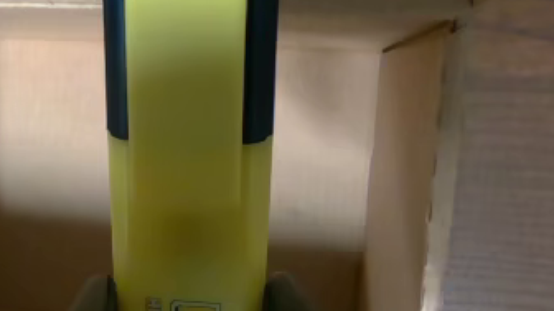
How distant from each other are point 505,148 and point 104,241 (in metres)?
0.168

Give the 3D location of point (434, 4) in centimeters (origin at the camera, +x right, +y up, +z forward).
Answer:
(3.3, 3.3, 12.1)

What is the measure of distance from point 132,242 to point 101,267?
0.175 m

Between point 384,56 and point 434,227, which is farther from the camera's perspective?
point 384,56

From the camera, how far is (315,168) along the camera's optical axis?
0.221m

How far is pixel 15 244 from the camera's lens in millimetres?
236

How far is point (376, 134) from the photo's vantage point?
213 millimetres

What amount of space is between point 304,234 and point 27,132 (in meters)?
0.130

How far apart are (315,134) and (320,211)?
3.1 cm

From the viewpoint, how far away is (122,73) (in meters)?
0.069

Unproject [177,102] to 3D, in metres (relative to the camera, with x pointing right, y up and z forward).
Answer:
(-0.013, 0.007, 0.070)

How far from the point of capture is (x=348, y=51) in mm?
215

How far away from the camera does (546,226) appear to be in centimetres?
22.3

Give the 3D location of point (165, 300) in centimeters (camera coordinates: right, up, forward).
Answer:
(-1.6, -2.1, 7.8)

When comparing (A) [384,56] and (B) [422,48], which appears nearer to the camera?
(B) [422,48]

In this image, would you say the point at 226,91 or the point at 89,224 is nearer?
the point at 226,91

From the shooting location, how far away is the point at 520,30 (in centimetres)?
21.2

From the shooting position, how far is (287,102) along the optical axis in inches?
8.61

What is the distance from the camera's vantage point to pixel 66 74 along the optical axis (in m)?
0.223

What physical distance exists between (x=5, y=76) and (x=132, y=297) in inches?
7.38

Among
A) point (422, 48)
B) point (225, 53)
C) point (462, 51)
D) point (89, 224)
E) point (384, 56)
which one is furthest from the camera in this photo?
point (89, 224)

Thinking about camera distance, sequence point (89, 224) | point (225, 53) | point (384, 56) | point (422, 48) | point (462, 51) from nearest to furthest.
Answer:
point (225, 53) → point (462, 51) → point (422, 48) → point (384, 56) → point (89, 224)
